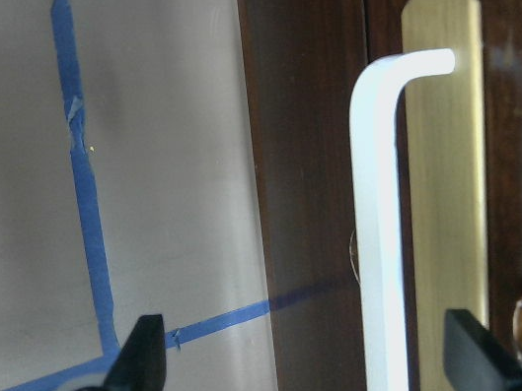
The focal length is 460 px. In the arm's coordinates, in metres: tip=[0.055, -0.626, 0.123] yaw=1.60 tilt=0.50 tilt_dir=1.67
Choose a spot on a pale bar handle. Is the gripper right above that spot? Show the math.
Pale bar handle: pixel (380, 234)
Going straight down, the gripper lands at: (184, 241)
Offset right in the image: about 0.009 m
Offset up in the image: about 0.037 m
Image right, in the arm's axes = (cos(yaw), sin(yaw)) = (cos(1.60), sin(1.60)) = (-0.029, 1.000)
Image up, in the arm's axes = (-sin(yaw), cos(yaw)) = (-1.000, -0.029)
Move = offset right * image right + offset up * image up = 0.009 * (-0.029, 1.000) + 0.037 * (-1.000, -0.029) = (-0.037, 0.008) m
Goal = tip + move = (0.055, -0.626) + (-0.037, 0.008) = (0.018, -0.618) m
Distance to move = sqrt((-0.037)^2 + 0.008^2) = 0.038 m
Lined up (within 0.02 m)? 0.038 >= 0.02, so no
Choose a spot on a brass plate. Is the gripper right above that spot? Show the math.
Brass plate: pixel (444, 166)
Going straight down, the gripper lands at: (184, 241)
Offset right in the image: about 0.037 m
Offset up in the image: about 0.055 m
Image right, in the arm's axes = (cos(yaw), sin(yaw)) = (cos(1.60), sin(1.60)) = (-0.029, 1.000)
Image up, in the arm's axes = (-sin(yaw), cos(yaw)) = (-1.000, -0.029)
Move = offset right * image right + offset up * image up = 0.037 * (-0.029, 1.000) + 0.055 * (-1.000, -0.029) = (-0.056, 0.035) m
Goal = tip + move = (0.055, -0.626) + (-0.056, 0.035) = (-0.001, -0.591) m
Distance to move = sqrt((-0.056)^2 + 0.035^2) = 0.066 m
Lined up (within 0.02 m)? 0.066 >= 0.02, so no
